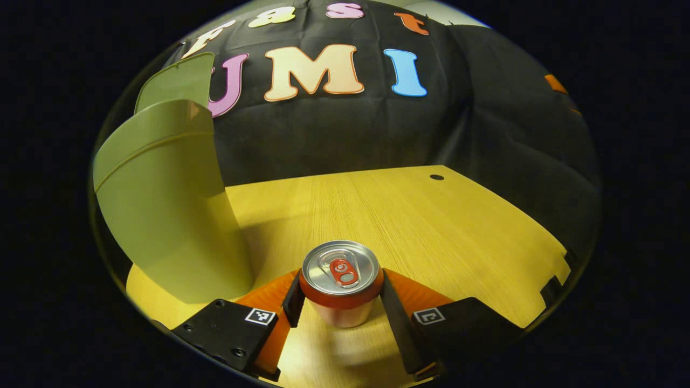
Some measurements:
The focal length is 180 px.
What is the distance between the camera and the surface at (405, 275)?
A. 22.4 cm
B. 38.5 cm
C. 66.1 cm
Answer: A
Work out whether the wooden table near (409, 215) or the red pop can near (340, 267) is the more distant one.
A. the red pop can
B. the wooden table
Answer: B
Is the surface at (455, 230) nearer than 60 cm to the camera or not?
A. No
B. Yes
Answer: B
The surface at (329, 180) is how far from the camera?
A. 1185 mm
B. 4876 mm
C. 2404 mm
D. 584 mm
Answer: D
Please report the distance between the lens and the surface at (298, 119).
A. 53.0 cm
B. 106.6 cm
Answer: A
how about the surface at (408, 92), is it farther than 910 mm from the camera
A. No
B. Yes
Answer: A
